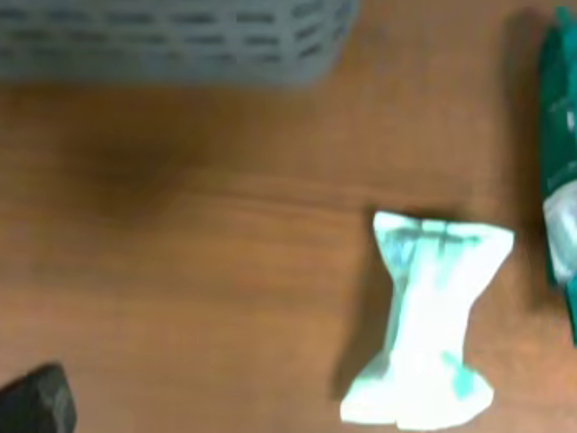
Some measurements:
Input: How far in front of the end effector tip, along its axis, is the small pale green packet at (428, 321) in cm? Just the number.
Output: 17.2
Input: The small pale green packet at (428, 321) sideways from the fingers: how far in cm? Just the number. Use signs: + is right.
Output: +5.0
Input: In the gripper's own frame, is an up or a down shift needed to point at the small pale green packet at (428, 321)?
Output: down
